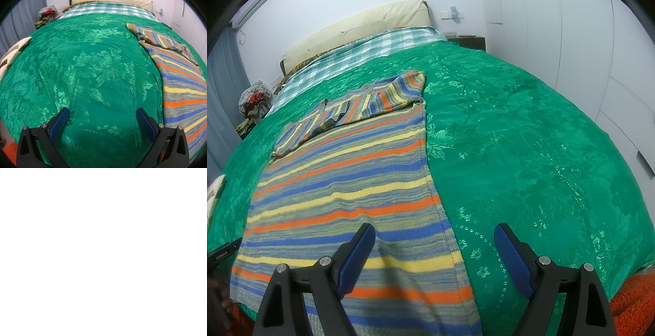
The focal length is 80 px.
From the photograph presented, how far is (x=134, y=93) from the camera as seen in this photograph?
0.111 meters

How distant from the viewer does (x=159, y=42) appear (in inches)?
8.08

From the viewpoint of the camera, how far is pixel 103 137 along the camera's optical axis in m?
0.081

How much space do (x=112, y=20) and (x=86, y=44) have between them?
0.363 m

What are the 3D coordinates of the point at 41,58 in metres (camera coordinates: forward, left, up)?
(0.171, 0.175, 0.079)

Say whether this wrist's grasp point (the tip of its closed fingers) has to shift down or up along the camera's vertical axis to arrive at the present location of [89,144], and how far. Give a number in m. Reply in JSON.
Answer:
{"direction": "down", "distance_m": 0.037}

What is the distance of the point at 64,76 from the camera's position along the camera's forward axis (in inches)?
5.17

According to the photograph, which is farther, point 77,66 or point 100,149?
point 77,66

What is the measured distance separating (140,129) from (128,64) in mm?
116

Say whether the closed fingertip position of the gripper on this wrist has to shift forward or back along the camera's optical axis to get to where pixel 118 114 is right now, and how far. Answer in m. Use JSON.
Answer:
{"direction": "back", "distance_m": 0.034}

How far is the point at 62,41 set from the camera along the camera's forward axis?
0.215 metres

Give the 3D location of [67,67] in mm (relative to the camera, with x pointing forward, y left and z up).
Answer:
(143, 67, 36)

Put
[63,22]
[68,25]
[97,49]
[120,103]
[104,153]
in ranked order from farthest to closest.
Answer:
1. [63,22]
2. [68,25]
3. [97,49]
4. [120,103]
5. [104,153]

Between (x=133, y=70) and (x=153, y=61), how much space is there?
0.223 ft

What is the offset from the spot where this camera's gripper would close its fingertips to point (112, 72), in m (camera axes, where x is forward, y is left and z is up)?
(0.002, -0.017, 0.056)

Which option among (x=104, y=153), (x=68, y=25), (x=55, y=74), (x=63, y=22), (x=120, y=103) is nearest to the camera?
(x=104, y=153)

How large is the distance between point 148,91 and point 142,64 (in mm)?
62

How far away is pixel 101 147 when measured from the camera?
74mm

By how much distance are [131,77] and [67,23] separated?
587 mm

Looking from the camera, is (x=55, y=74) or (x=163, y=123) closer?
(x=163, y=123)

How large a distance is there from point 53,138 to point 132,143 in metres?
0.089

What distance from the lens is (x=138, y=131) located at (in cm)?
8.3

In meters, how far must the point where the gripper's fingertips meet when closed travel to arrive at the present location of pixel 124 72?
0.069

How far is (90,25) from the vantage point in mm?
294

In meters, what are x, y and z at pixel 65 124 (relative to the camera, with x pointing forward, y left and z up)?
(0.088, 0.048, -0.051)

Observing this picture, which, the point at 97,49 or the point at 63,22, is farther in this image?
the point at 63,22

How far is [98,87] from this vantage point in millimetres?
118
